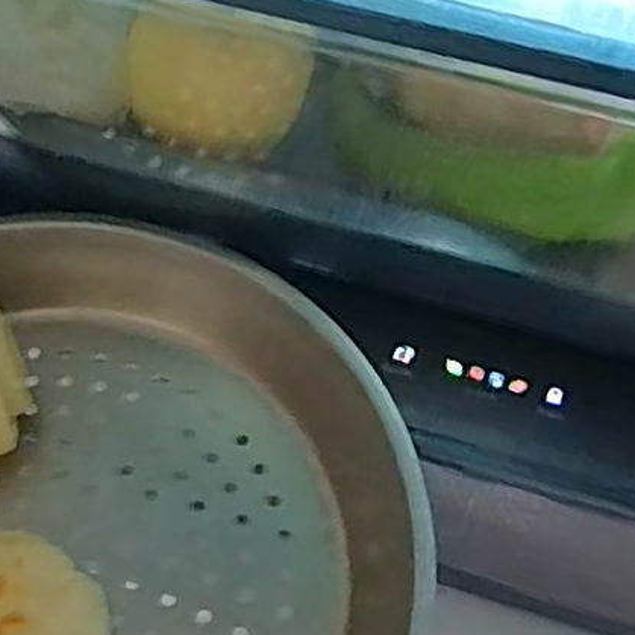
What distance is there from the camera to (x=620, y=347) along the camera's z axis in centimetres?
44.1

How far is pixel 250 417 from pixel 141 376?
0.196ft

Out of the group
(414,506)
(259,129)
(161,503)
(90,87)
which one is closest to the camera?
(414,506)

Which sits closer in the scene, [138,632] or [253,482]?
[138,632]

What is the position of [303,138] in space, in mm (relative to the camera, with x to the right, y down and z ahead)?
(-9, -92, 481)

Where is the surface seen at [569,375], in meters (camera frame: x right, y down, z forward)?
(0.122, 0.031, 0.446)

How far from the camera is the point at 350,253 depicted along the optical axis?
0.466 metres

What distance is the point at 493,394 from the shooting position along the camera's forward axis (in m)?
0.444

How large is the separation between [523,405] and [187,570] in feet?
0.618

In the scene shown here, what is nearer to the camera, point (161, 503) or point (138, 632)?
point (138, 632)

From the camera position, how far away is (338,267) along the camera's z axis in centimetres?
46.7

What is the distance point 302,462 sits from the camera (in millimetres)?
390

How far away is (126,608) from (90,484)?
0.064 metres

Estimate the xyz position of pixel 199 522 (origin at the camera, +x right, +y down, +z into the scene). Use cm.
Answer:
(-5.2, 9.1, 37.3)

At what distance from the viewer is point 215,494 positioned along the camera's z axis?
0.381 metres

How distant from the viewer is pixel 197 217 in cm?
47.9

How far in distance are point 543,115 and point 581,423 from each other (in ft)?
0.478

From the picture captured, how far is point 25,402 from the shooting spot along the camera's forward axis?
393 millimetres

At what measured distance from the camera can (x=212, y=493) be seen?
38.2cm

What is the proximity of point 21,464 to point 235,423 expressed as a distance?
0.101 m

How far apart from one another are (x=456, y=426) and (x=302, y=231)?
5.07 inches

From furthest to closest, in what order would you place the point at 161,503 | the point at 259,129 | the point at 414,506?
the point at 259,129, the point at 161,503, the point at 414,506

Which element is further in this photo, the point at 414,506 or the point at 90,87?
the point at 90,87
